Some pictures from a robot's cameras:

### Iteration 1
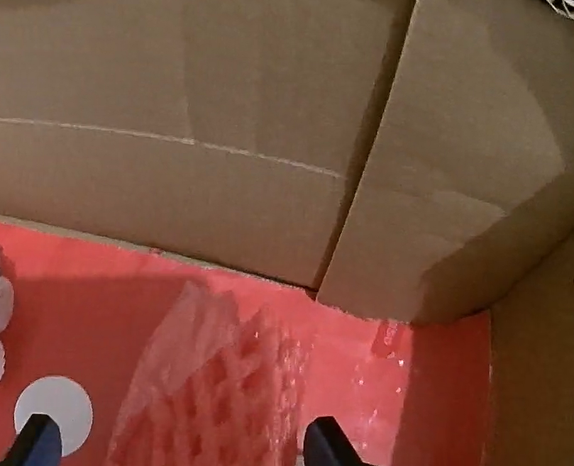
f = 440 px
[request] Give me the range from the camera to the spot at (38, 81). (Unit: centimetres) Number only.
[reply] 9.5
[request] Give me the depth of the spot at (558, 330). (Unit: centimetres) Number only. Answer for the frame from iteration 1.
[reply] 11.0
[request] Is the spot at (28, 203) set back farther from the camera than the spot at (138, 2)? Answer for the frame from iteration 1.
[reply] yep

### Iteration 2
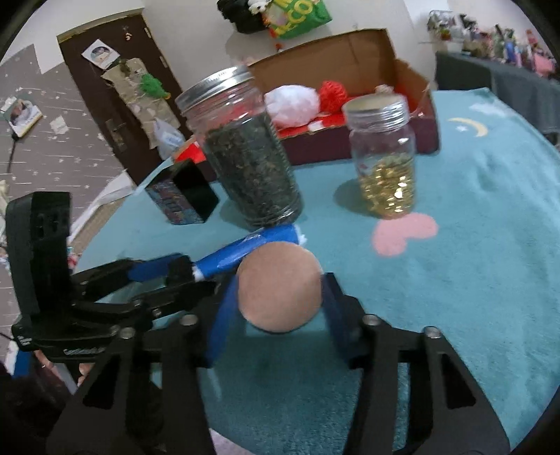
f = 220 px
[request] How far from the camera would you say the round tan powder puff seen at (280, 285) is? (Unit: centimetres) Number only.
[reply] 11.3
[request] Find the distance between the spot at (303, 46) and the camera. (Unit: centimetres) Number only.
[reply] 31.9
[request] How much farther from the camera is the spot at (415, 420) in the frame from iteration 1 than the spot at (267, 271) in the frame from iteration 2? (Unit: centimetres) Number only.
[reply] 4.3
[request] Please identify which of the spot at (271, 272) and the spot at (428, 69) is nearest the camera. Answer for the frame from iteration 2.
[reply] spot at (271, 272)
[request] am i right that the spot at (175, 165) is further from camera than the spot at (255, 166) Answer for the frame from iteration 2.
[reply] yep
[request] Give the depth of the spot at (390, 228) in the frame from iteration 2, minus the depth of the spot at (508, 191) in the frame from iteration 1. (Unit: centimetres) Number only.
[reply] 4.0
